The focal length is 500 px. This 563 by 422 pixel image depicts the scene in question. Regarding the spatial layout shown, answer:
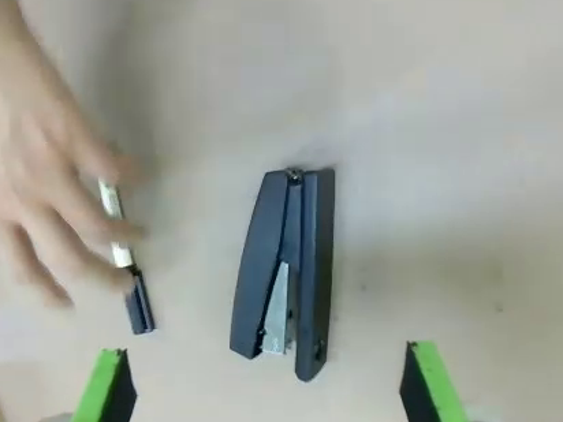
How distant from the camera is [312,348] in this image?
0.276m

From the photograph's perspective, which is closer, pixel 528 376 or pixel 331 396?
pixel 528 376

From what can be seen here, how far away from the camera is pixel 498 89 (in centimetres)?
25.1

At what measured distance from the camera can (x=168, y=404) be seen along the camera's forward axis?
13.71 inches

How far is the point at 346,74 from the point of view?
27.8 cm

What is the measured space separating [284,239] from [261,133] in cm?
6.9

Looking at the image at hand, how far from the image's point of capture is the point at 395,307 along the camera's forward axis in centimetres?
28.3

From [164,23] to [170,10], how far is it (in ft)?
0.033

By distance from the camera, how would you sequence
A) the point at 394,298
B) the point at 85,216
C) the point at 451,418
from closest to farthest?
the point at 451,418
the point at 85,216
the point at 394,298

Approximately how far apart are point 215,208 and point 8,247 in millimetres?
132

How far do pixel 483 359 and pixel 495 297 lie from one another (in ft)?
0.129

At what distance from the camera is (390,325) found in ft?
0.936

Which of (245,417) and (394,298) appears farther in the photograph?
(245,417)

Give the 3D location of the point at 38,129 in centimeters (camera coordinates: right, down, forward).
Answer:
(-12.1, -4.2, 22.4)

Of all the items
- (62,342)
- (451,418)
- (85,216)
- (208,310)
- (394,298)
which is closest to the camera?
(451,418)

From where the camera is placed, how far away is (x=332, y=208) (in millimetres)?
280

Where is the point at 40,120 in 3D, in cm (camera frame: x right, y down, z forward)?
(-12.0, -4.6, 22.3)

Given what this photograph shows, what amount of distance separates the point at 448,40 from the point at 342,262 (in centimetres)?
14.4

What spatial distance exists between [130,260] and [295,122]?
0.504 feet

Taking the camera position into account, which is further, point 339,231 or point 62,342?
point 62,342

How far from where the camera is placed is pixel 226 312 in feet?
1.055

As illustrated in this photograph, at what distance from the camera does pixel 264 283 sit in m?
0.277

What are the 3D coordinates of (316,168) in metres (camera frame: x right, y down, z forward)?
(0.021, -0.025, 0.290)
